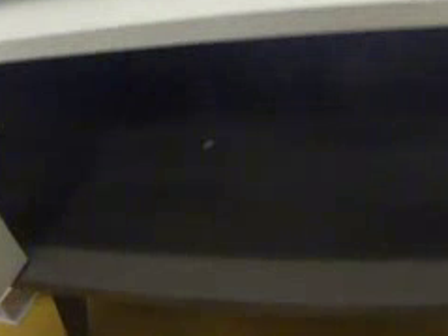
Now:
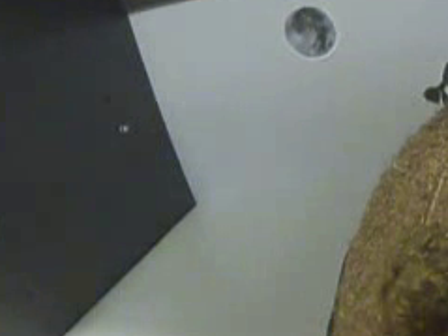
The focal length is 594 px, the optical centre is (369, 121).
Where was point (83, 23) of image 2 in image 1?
out of view
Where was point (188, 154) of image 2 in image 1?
out of view
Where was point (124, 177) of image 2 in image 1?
out of view
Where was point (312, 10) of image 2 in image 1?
out of view
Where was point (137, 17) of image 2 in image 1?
out of view
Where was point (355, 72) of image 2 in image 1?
out of view
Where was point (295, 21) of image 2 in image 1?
out of view
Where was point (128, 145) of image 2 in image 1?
out of view
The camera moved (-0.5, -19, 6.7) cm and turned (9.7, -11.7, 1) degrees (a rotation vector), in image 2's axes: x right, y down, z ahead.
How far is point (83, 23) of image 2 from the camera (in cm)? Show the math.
In image 1: out of view, so can't triangulate
Depth by eye ≈ 42.4 cm
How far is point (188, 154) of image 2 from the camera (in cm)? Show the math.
In image 1: out of view, so can't triangulate
Depth by eye ≈ 51.6 cm
